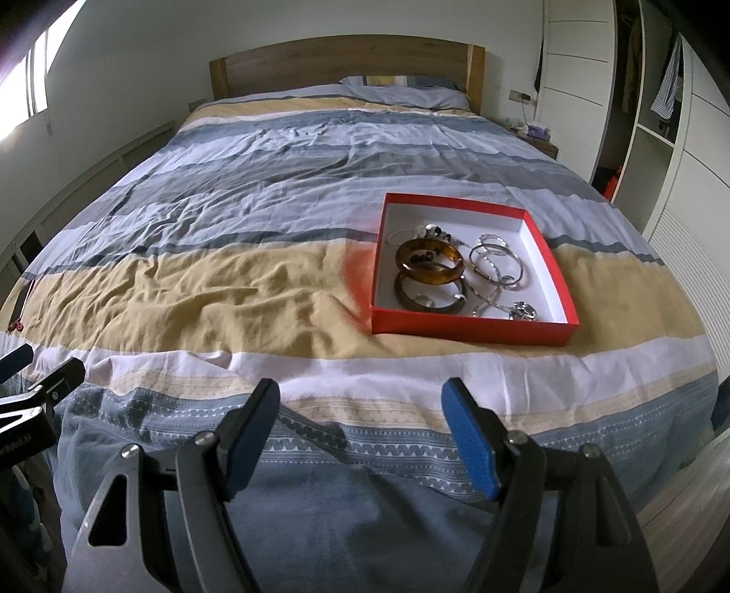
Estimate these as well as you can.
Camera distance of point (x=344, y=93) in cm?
120.6
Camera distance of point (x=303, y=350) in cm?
23.1
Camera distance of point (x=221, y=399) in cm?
17.9
